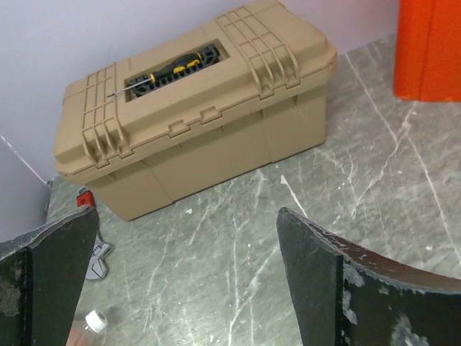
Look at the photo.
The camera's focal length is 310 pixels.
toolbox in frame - Y
